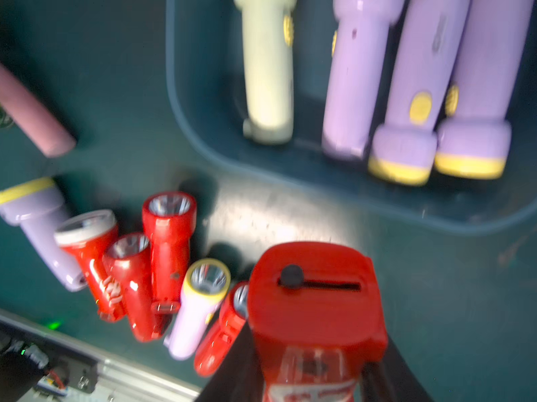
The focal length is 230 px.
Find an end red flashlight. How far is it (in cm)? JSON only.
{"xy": [86, 233], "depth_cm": 22.4}
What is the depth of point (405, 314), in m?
0.25
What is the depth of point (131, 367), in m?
0.34
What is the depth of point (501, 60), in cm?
13.7
